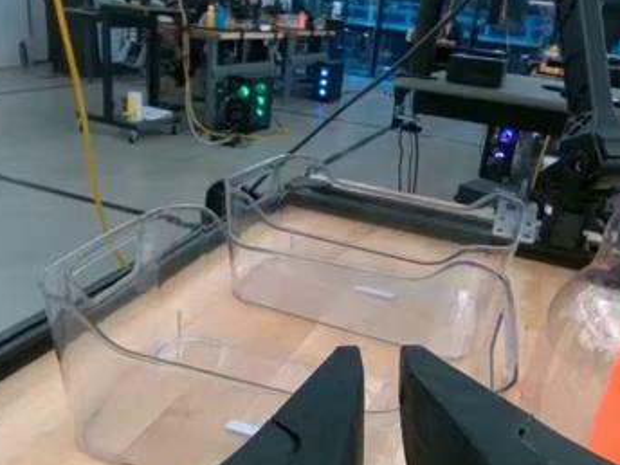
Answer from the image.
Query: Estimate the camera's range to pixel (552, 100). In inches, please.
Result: 41.7 in.
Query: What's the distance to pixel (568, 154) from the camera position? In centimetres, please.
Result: 67.1 cm.
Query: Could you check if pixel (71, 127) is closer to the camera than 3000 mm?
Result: No.
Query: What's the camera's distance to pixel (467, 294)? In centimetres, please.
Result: 59.0 cm.
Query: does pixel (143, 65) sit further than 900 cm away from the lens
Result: No.
